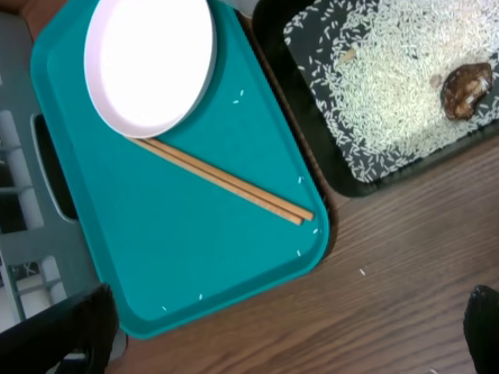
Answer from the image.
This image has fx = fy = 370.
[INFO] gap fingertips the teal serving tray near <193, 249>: 0.317 meters
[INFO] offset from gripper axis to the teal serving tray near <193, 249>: left by 0.104 meters, down by 0.169 meters
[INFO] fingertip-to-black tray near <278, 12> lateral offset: left by 0.012 meters
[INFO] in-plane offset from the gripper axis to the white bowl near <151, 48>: left by 0.156 meters, up by 0.026 meters
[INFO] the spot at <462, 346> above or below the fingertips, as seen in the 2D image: below
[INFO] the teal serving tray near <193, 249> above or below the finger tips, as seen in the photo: above
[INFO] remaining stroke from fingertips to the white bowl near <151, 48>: 0.352 meters
